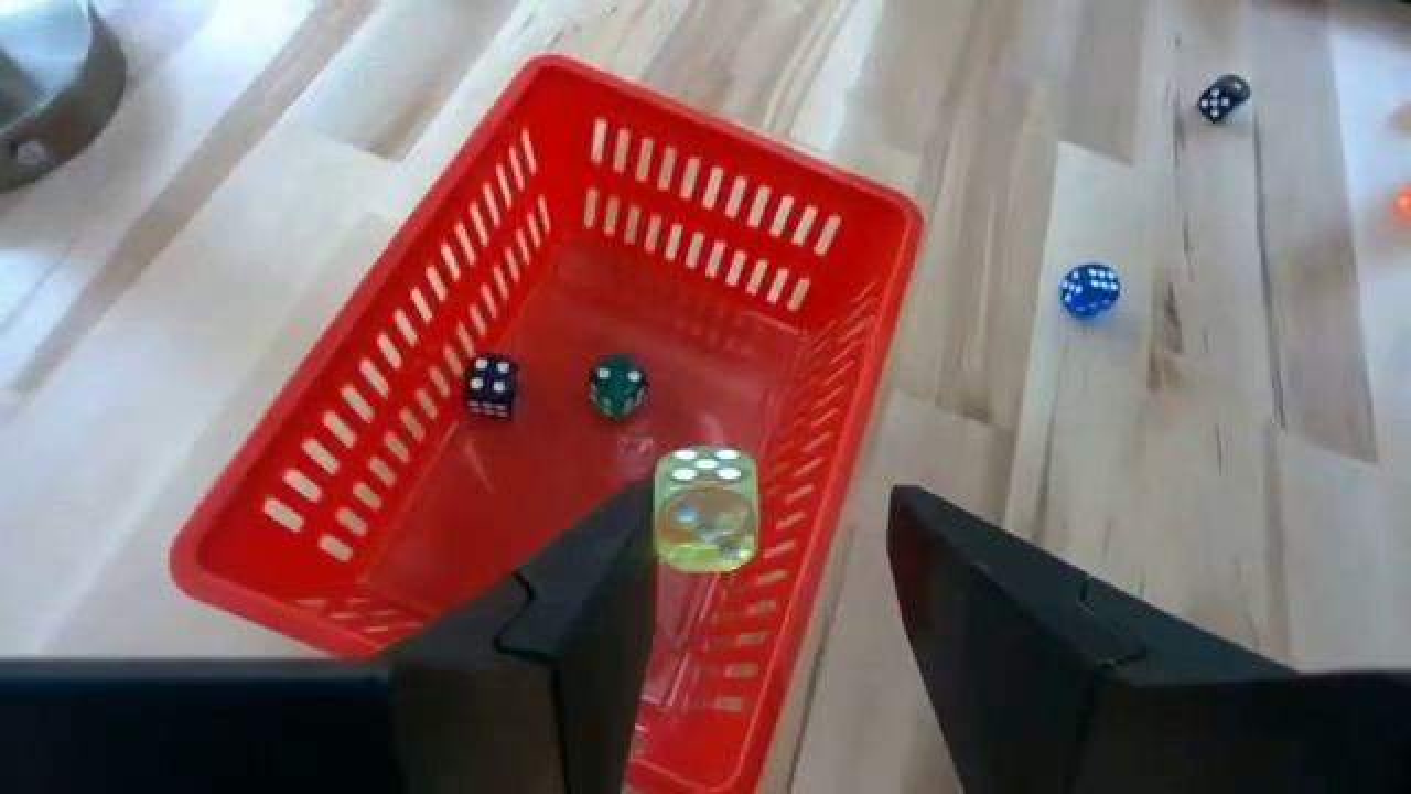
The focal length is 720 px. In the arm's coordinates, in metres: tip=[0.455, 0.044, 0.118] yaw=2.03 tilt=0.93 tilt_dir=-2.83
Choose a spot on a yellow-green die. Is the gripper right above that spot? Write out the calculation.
Yellow-green die: at (706, 506)
Where the gripper would land: (686, 664)
Offset right in the image ~ -0.012 m (measured in the arm's xy plane; from this camera angle, the point appears right of the landing spot)
Offset up in the image ~ -0.002 m
Image right, in the arm's axes = (cos(yaw), sin(yaw)) = (cos(2.03), sin(2.03)) = (-0.443, 0.896)
Image up, in the arm's axes = (-sin(yaw), cos(yaw)) = (-0.896, -0.443)
Move = offset right * image right + offset up * image up = -0.012 * (-0.443, 0.896) + (-0.002) * (-0.896, -0.443) = (0.007, -0.010) m
Goal = tip + move = (0.455, 0.044) + (0.007, -0.010) = (0.462, 0.034) m
Distance to move = sqrt(0.007**2 + (-0.010)**2) = 0.012 m
Lined up (within 0.02 m)? 0.012 < 0.02, so yes
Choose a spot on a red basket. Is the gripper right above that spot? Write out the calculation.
Red basket: at (552, 351)
Where the gripper would land: (686, 664)
Offset right in the image ~ -0.044 m
Offset up in the image ~ 0.087 m
Image right, in the arm's axes = (cos(yaw), sin(yaw)) = (cos(2.03), sin(2.03)) = (-0.443, 0.896)
Image up, in the arm's axes = (-sin(yaw), cos(yaw)) = (-0.896, -0.443)
Move = offset right * image right + offset up * image up = -0.044 * (-0.443, 0.896) + 0.087 * (-0.896, -0.443) = (-0.058, -0.078) m
Goal = tip + move = (0.455, 0.044) + (-0.058, -0.078) = (0.397, -0.034) m
Distance to move = sqrt((-0.058)**2 + (-0.078)**2) = 0.097 m
Lined up (within 0.02 m)? 0.097 >= 0.02, so no
